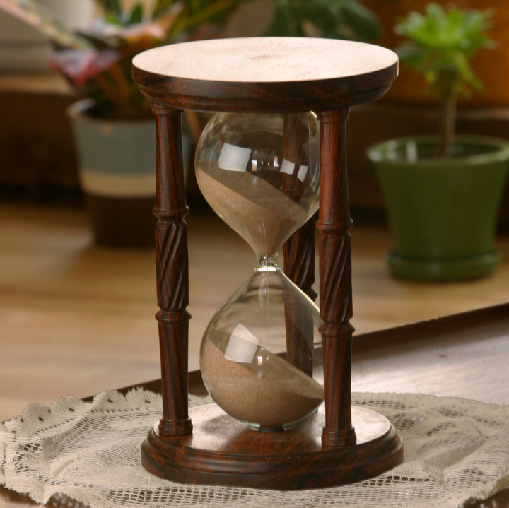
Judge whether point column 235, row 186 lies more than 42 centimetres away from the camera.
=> yes
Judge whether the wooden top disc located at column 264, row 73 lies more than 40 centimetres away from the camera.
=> yes
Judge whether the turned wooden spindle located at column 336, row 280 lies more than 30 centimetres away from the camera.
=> yes
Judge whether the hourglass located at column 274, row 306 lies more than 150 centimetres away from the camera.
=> no
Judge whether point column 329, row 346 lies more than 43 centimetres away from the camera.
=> yes
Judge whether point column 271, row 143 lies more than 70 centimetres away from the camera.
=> yes
